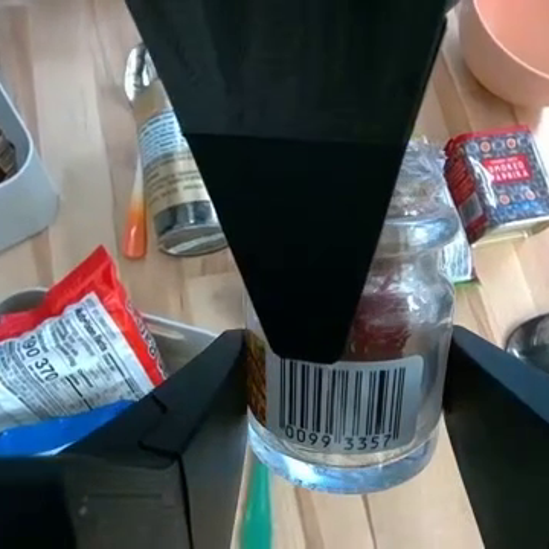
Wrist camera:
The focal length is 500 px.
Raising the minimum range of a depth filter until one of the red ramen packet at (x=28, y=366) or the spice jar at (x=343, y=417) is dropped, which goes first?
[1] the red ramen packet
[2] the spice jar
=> 2
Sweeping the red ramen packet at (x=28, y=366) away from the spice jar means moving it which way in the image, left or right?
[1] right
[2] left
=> 2
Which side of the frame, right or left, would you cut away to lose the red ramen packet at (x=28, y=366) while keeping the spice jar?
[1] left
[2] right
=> 1
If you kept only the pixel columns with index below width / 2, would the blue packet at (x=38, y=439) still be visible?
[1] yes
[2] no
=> 1
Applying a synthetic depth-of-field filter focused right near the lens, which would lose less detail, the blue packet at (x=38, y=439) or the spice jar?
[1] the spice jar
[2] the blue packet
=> 1
